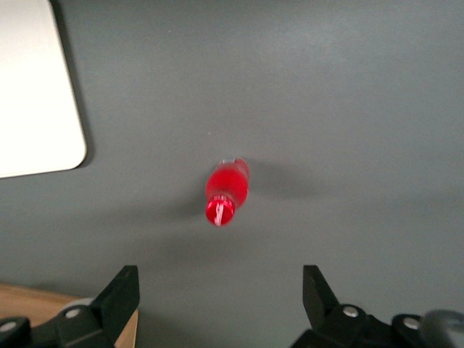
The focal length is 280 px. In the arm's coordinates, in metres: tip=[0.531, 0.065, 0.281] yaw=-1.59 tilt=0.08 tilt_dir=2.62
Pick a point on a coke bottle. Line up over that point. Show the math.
Coke bottle: pixel (227, 189)
Spot straight below the gripper: (229, 207)
Gap right in the image ≈ -0.004 m
Gap up in the image ≈ 0.010 m
Image right, in the arm's axes = (cos(yaw), sin(yaw)) = (cos(-1.59), sin(-1.59)) = (-0.019, -1.000)
Image up, in the arm's axes = (-sin(yaw), cos(yaw)) = (1.000, -0.019)
Move = gap right × image right + gap up × image up = -0.004 × (-0.019, -1.000) + 0.010 × (1.000, -0.019) = (0.010, 0.004) m
Target = tip + move = (0.531, 0.065) + (0.010, 0.004) = (0.541, 0.069) m
Distance to move = √(0.010² + 0.004²) = 0.011 m
Lined up before moving (within 0.02 m)? 0.011 < 0.02, so yes
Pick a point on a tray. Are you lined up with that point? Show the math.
Tray: pixel (36, 94)
Spot straight below the gripper: (229, 207)
Gap right in the image ≈ -0.295 m
Gap up in the image ≈ 0.123 m
Image right, in the arm's axes = (cos(yaw), sin(yaw)) = (cos(-1.59), sin(-1.59)) = (-0.019, -1.000)
Image up, in the arm's axes = (-sin(yaw), cos(yaw)) = (1.000, -0.019)
Move = gap right × image right + gap up × image up = -0.295 × (-0.019, -1.000) + 0.123 × (1.000, -0.019) = (0.129, 0.293) m
Target = tip + move = (0.531, 0.065) + (0.129, 0.293) = (0.660, 0.358) m
Distance to move = √(0.129² + 0.293²) = 0.320 m
Lined up (within 0.02 m)? 0.320 ≥ 0.02, so no
